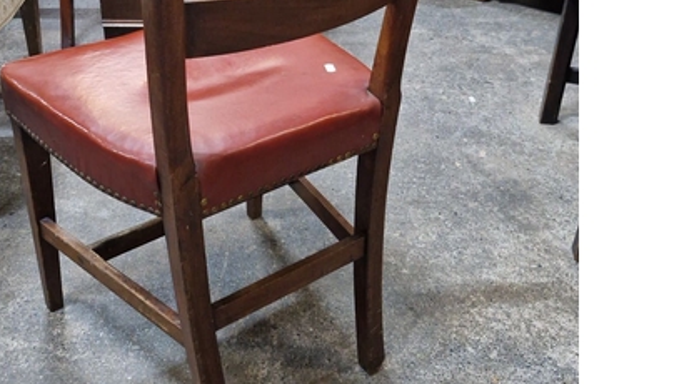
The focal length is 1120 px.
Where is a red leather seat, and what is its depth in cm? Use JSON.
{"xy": [226, 116], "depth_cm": 154.5}
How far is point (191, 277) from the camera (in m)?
1.53
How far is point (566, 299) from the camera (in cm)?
198.3
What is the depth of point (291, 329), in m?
1.91
